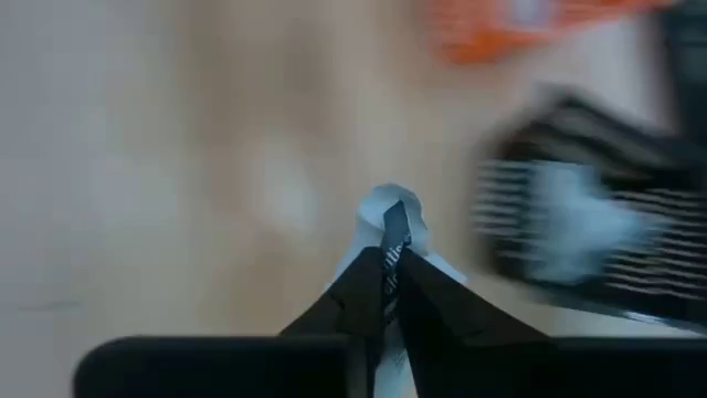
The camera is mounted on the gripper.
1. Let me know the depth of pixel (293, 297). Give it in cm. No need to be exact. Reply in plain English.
Pixel (293, 297) is at a depth of 17 cm.
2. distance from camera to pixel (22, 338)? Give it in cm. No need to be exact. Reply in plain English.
The depth of pixel (22, 338) is 13 cm.
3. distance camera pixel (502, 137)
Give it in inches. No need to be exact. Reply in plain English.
Pixel (502, 137) sits 9 in from the camera.
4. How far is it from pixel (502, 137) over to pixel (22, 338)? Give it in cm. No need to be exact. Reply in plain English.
Pixel (22, 338) lies at a distance from pixel (502, 137) of about 26 cm.
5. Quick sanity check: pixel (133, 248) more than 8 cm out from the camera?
Yes
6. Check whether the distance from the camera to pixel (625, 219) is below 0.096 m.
No
